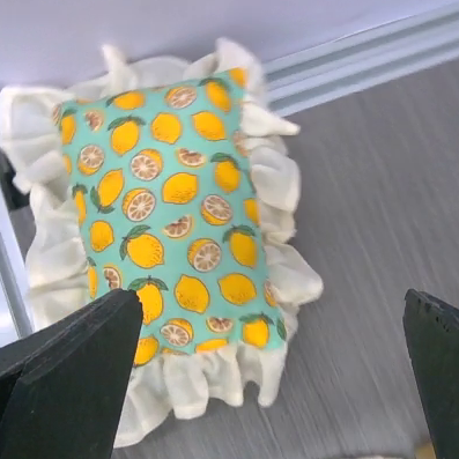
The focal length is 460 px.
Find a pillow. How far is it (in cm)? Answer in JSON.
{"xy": [170, 382], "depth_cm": 28.7}
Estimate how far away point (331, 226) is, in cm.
34.4
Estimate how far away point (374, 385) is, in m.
0.327
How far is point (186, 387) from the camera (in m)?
0.288
